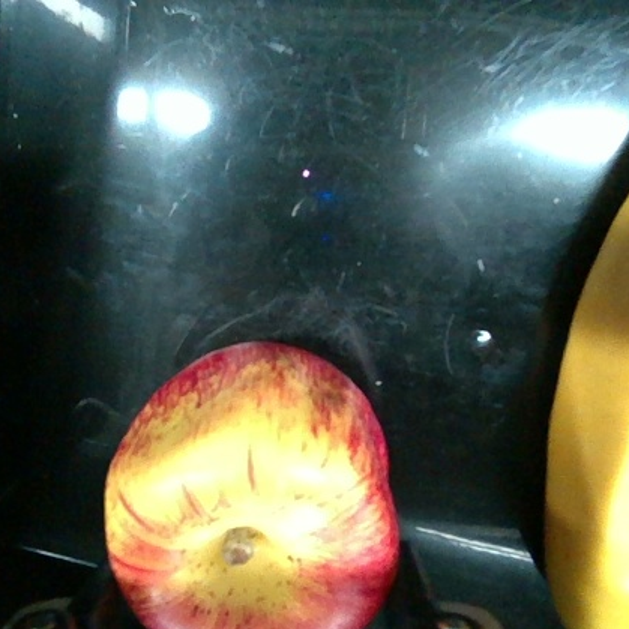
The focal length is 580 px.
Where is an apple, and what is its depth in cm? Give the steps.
Location: (254, 526)
Edges: (106, 531), (388, 489)
Span in pixels = √((388 − 106)² + (531 − 489)²) = 285 px
Real span ≈ 6.1 cm
Distance = focal length × real span ÷ span in pixels = 580 × 6.1 ÷ 285 = 12.4 cm
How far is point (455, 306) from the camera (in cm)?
16.4
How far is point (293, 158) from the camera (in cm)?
15.6
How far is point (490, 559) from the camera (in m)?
0.19
